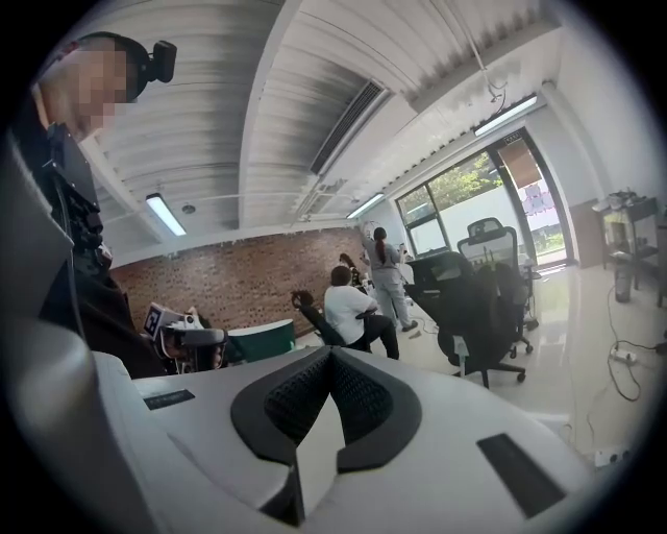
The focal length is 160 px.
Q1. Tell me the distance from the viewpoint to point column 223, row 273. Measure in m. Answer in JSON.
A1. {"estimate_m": 4.20}

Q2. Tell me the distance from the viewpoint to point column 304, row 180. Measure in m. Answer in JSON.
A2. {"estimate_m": 3.84}

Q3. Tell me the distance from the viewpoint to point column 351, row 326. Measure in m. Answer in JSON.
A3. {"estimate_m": 1.91}

